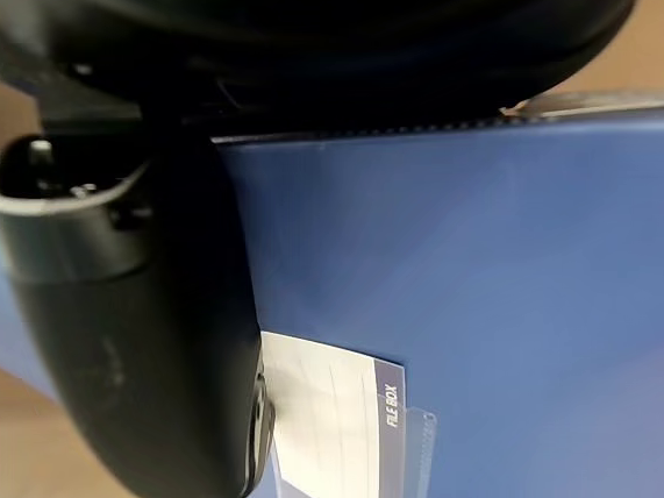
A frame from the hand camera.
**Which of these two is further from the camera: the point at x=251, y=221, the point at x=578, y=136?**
the point at x=251, y=221

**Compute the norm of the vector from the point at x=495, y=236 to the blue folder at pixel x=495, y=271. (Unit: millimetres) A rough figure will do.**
6 mm

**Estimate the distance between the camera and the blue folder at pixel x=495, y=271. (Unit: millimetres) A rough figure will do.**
64 mm

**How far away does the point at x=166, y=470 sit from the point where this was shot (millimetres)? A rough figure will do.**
67 mm

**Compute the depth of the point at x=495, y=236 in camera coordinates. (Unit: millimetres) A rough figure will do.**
62 mm

